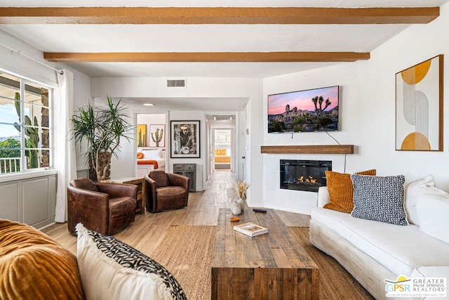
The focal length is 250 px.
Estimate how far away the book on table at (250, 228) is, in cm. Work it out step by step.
Edge pixels: (233, 227), (268, 230)
Real size ~ 30.8 cm
Apparent size = sqrt((268 - 233)**2 + (230 - 227)**2) = 35 px
Depth = focal length * real size / apparent size = 250 * 30.8 / 35 = 220.0 cm
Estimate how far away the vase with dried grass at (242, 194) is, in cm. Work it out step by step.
Edge pixels: (247, 183), (241, 210)
Real size ~ 31.0 cm
Apparent size = sqrt((247 - 241)**2 + (210 - 183)**2) = 28 px
Depth = focal length * real size / apparent size = 250 * 31.0 / 28 = 276.8 cm
